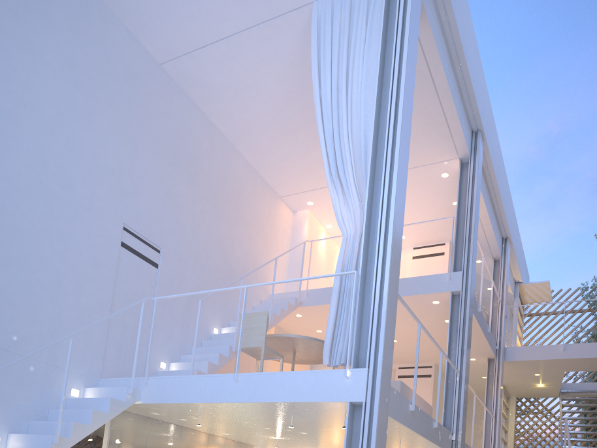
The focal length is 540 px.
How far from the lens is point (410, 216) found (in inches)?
233

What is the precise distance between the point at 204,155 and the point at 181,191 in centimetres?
47

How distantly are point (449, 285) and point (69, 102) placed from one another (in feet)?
9.67

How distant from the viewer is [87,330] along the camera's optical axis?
3368 mm

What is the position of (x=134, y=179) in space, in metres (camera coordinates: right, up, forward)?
(-1.12, 0.27, 4.06)

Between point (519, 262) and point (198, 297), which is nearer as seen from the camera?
point (198, 297)

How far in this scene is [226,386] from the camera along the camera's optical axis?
2.86 metres

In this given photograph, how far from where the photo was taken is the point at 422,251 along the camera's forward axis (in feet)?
20.8

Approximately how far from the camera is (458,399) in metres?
4.06

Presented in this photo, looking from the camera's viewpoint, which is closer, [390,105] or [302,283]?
[390,105]

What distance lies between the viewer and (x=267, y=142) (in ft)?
17.0

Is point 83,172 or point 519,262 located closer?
point 83,172

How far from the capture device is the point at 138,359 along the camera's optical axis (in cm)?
369

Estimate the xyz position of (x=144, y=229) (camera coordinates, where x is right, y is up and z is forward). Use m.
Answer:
(-1.08, -0.04, 4.03)

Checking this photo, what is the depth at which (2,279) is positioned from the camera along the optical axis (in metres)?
2.98

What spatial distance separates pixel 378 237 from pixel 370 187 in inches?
12.1

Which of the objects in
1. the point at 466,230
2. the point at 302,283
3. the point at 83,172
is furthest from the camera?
the point at 302,283

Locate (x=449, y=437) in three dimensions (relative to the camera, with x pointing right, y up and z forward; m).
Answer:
(1.15, -1.52, 3.82)

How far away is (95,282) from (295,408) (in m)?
1.59

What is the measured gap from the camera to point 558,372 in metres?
6.14

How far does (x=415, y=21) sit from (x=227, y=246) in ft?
7.25

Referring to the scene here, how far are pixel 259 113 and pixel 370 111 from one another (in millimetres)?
1679

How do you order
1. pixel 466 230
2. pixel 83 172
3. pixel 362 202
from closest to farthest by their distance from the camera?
pixel 362 202, pixel 83 172, pixel 466 230
